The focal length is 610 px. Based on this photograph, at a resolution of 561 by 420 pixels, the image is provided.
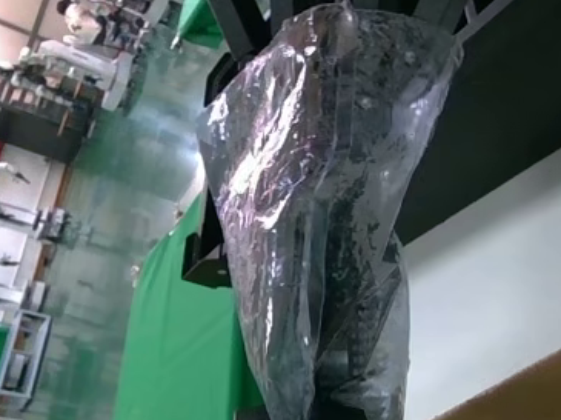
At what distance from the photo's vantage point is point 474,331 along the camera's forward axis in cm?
51.8

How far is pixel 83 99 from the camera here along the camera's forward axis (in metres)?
7.094

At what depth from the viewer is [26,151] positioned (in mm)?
7603

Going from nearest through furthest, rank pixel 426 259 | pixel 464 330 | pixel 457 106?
pixel 457 106 < pixel 464 330 < pixel 426 259

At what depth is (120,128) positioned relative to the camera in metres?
6.634

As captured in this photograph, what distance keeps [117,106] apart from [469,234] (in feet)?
22.254

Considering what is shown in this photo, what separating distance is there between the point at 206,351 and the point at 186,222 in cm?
38.7

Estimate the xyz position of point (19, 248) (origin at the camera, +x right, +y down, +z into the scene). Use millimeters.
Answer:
(-3096, 453, 7124)

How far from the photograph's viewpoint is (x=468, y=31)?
16.18 inches

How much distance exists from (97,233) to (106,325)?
58.43 inches

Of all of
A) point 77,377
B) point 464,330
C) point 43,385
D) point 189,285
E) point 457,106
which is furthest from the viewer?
point 43,385

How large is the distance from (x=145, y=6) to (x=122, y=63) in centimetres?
91.1

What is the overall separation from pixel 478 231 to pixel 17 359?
6393mm

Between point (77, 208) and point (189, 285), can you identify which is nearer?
point (189, 285)

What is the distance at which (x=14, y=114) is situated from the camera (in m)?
7.148

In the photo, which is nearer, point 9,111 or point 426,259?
point 426,259

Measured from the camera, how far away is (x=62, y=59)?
6.438m

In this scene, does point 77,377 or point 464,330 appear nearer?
point 464,330

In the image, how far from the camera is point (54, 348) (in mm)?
6091

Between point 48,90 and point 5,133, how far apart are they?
881 mm

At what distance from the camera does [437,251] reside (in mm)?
587

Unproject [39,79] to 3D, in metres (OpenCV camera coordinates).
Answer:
(-2.834, -1.535, 6.965)

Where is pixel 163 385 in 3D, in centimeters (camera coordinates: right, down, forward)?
(-22.2, 33.1, 115.8)
